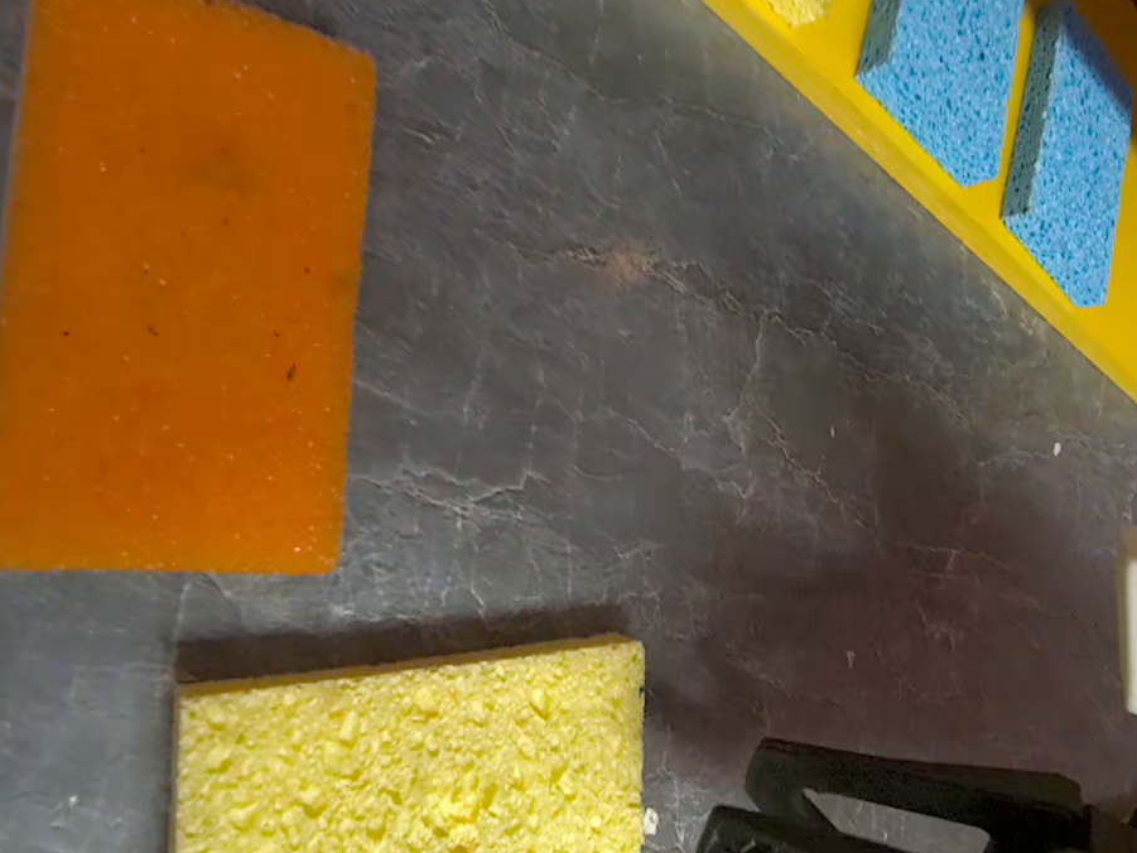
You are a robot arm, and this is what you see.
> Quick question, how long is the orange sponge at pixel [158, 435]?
around 11.3 cm
